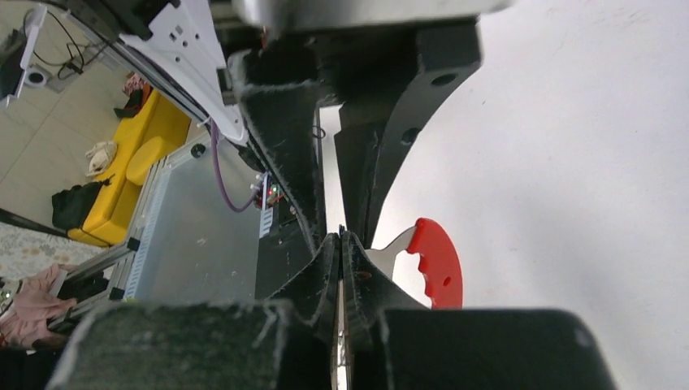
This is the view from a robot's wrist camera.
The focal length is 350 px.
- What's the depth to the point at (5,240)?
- About 196 centimeters
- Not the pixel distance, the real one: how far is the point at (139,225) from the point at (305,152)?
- About 90 centimeters
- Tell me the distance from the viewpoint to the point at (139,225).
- About 87 centimeters
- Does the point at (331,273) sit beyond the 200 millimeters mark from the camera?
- No
